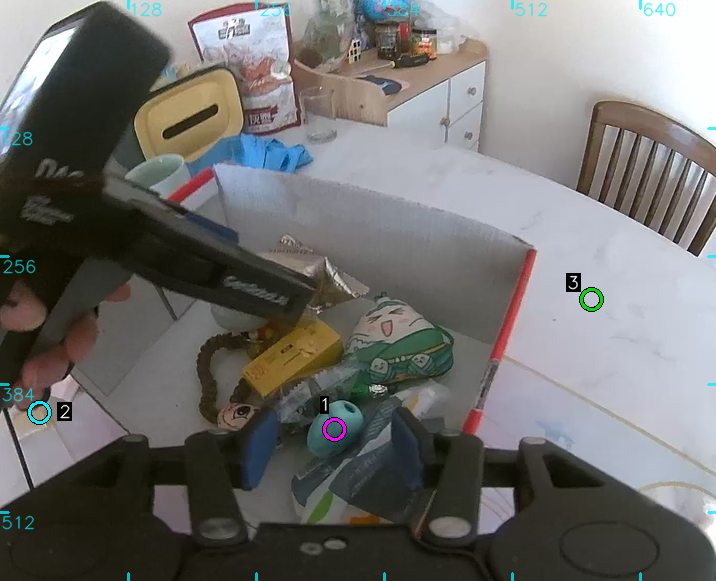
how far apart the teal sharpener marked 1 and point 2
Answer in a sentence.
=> The estimated distance from point 2 to the teal sharpener marked 1 is 29.2 centimeters.
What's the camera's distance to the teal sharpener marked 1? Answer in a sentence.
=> The camera sees the teal sharpener marked 1 at a depth of 21.6 centimeters.
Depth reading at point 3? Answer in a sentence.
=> Along the camera's viewing axis, point 3 is 34.1 centimeters out.
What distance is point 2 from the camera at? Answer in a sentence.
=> Point 2 appears at a camera distance of 26.3 centimeters.
